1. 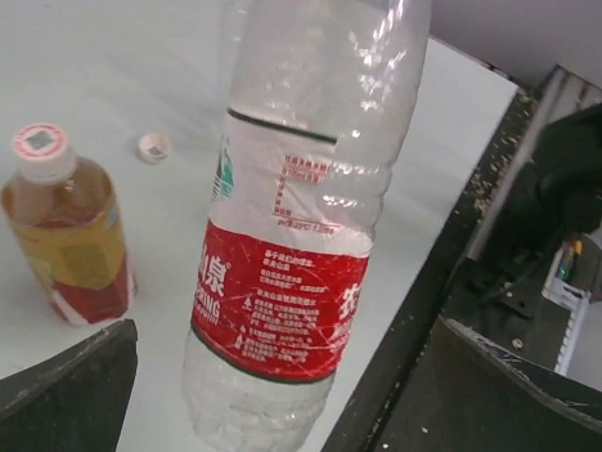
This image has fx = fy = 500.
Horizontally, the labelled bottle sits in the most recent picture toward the left.
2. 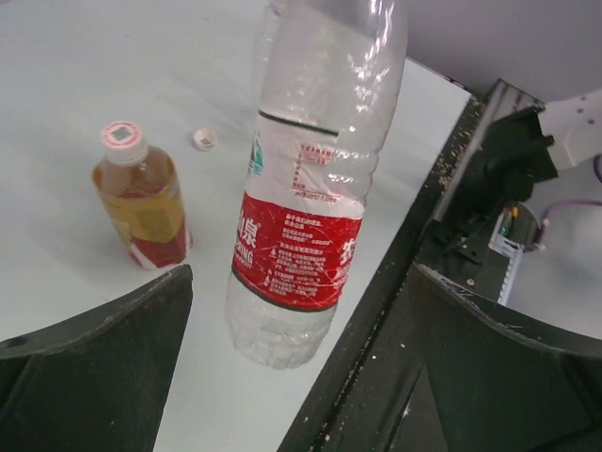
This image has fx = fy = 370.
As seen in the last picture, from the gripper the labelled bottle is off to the left.
